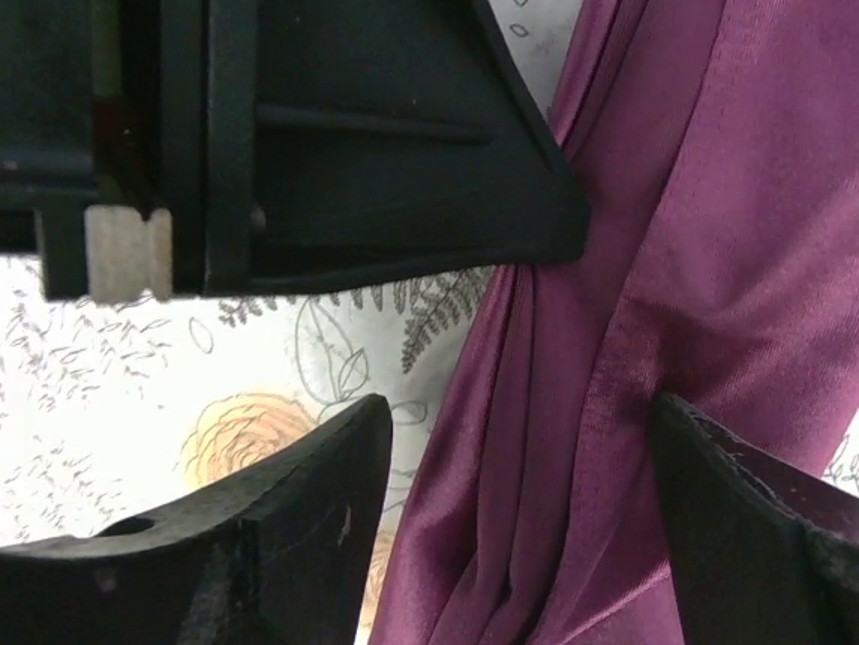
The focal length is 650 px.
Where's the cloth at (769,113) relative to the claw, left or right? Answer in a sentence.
I'd say right.
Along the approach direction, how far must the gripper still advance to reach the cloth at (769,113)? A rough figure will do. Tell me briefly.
Roughly 5 cm ahead of the tips.
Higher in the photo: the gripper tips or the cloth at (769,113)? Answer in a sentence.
The cloth at (769,113) is higher in the photo.
